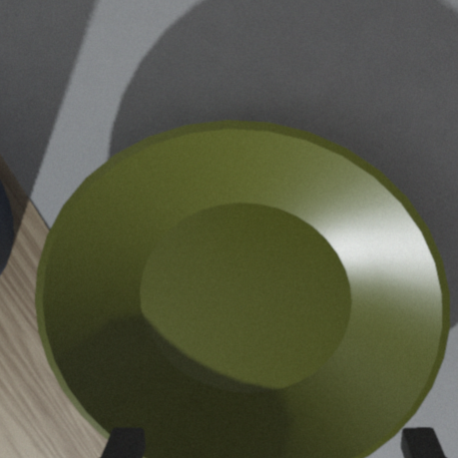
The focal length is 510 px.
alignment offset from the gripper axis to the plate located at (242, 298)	Left 13 millimetres / up 5 millimetres.
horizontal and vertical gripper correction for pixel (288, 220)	Right 6 millimetres / up 40 millimetres.
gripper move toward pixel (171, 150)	Left 35 millimetres / up 71 millimetres / forward 58 millimetres.
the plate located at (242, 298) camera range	212 millimetres.
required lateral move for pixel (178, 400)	Left.
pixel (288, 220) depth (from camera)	200 millimetres.
